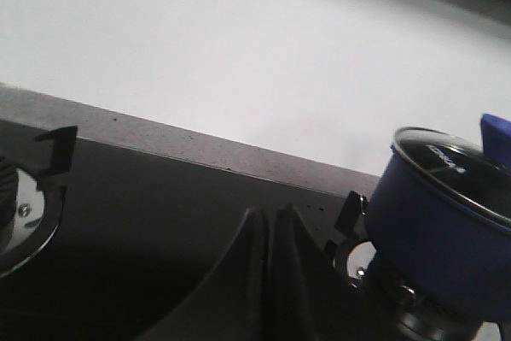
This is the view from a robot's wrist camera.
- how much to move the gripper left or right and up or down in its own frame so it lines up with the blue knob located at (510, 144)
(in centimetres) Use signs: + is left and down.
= -18.5, 6.1
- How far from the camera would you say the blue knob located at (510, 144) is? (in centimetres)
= 32.6
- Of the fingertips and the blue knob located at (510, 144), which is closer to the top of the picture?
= the blue knob located at (510, 144)
